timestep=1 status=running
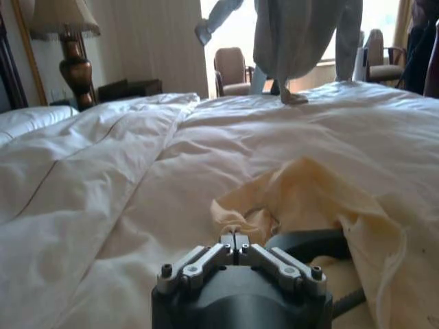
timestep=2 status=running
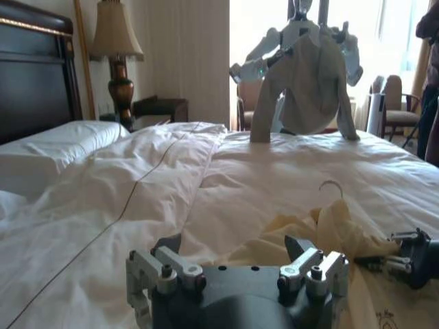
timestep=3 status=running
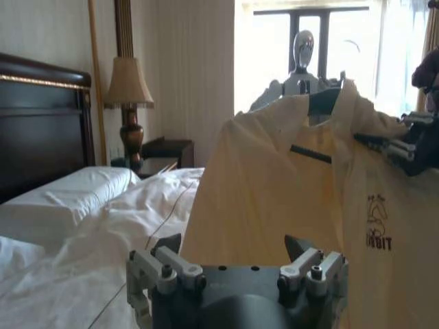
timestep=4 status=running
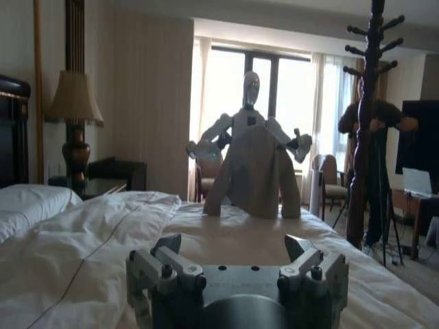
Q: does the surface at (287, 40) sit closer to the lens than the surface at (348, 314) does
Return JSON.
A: {"answer": false}
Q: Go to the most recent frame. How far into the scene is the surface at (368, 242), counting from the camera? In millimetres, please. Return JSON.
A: {"answer_mm": 2675}
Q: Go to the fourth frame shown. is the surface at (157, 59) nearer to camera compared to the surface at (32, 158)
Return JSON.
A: {"answer": false}
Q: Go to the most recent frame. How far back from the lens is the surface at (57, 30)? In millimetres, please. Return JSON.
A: {"answer_mm": 1958}
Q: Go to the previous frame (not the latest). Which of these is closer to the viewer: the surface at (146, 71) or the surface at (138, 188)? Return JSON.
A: {"answer": "surface at (138, 188)"}
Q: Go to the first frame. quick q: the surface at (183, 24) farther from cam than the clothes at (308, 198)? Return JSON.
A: {"answer": true}
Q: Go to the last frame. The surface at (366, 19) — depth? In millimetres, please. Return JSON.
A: {"answer_mm": 3488}
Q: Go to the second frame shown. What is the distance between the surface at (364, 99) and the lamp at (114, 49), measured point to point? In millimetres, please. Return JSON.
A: {"answer_mm": 4145}
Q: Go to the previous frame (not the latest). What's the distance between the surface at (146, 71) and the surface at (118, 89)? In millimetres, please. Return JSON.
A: {"answer_mm": 1083}
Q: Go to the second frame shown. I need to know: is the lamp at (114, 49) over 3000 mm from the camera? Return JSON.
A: {"answer": false}
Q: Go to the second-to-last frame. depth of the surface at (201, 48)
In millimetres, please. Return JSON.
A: {"answer_mm": 3332}
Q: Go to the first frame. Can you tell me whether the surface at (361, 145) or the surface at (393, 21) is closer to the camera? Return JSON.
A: {"answer": "surface at (361, 145)"}
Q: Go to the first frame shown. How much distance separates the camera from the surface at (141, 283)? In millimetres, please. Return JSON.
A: {"answer_mm": 285}
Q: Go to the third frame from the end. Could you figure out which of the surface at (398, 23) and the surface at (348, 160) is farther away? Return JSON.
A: {"answer": "surface at (398, 23)"}
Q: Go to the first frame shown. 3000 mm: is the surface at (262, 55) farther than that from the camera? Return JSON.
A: {"answer": false}
